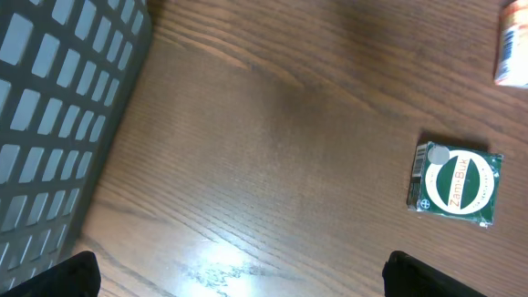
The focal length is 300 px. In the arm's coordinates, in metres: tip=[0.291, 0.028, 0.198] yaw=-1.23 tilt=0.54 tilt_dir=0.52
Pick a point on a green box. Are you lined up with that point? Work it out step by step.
Green box: at (456, 172)
Where the gripper would land: (258, 214)
Error right in the picture ≈ 0.174 m
Error up in the picture ≈ 0.042 m
Picture right, in the arm's axes = (cos(yaw), sin(yaw)) = (cos(-1.23), sin(-1.23)) = (0.334, -0.942)
Picture up, in the arm's axes = (-sin(yaw), cos(yaw)) = (0.942, 0.334)
Move = error right * picture right + error up * picture up = 0.174 * (0.334, -0.942) + 0.042 * (0.942, 0.334) = (0.098, -0.150) m
Goal = tip + move = (0.291, 0.028) + (0.098, -0.150) = (0.389, -0.122) m
Length of the move = sqrt(0.098^2 + (-0.150)^2) = 0.179 m
Lined up (within 0.02 m)? 0.179 >= 0.02, so no
